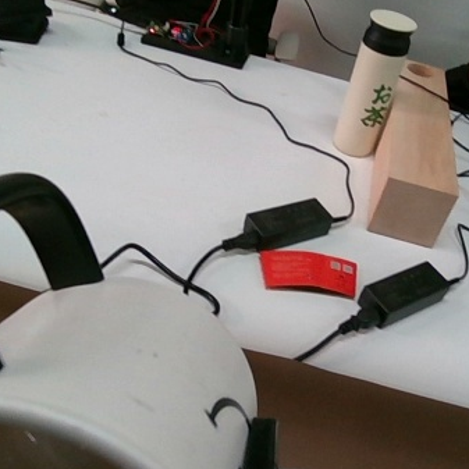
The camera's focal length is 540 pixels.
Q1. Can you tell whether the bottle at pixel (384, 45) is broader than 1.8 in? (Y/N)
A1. Y

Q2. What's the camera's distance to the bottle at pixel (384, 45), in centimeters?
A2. 75.0 cm

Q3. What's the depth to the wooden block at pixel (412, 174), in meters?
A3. 0.689 m

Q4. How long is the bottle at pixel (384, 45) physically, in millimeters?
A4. 219 mm

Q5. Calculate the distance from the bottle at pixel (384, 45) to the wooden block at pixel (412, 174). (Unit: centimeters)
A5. 20.0 cm

